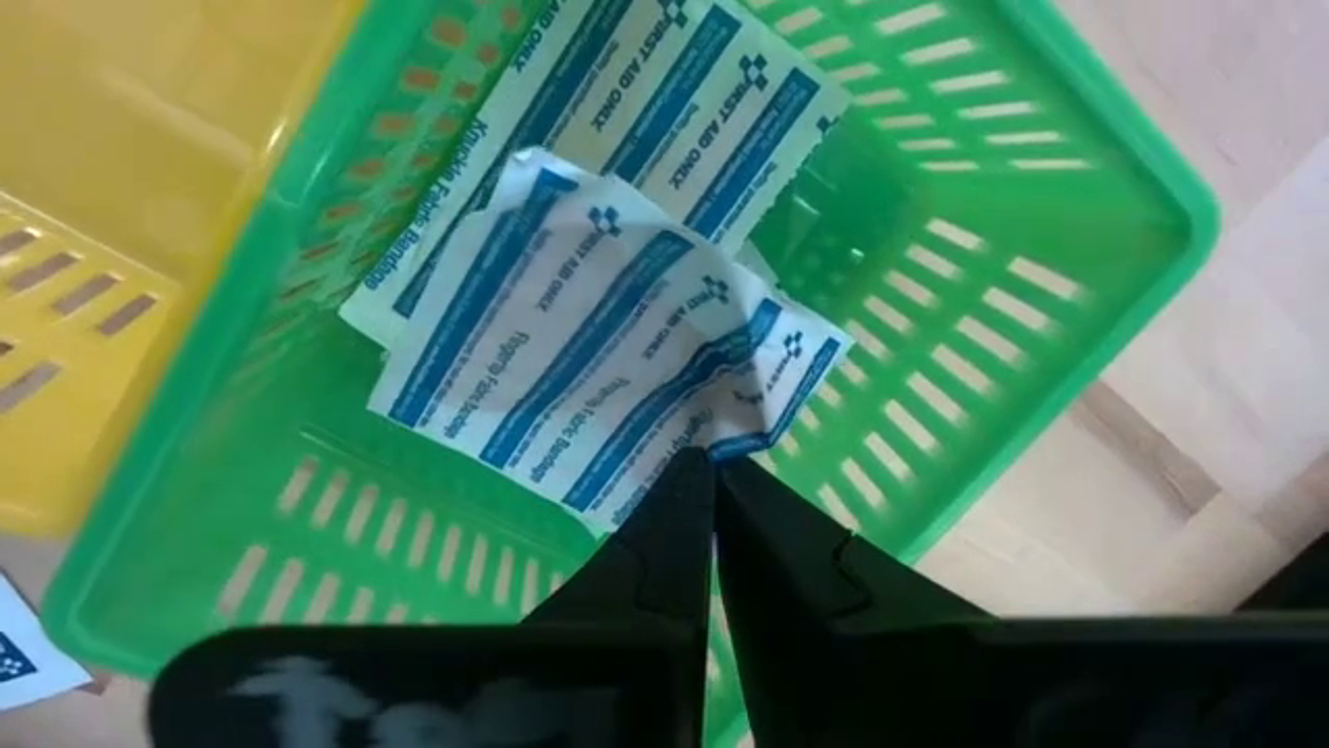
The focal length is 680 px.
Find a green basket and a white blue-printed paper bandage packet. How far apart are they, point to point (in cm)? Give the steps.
Green basket: at (989, 227), depth ≈ 13.3 cm
White blue-printed paper bandage packet: at (603, 350), depth ≈ 11.3 cm
Difference in the image plane ≈ 7.9 cm
Depth difference = 13.3 - 11.3 = 2.0 cm
Distance = √(difference in the image plane² + depth difference²) = √(7.9² + 2.0²) = 8.1 cm
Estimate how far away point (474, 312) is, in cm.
11.0
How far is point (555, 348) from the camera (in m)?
0.113
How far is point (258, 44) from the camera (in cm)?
12.1
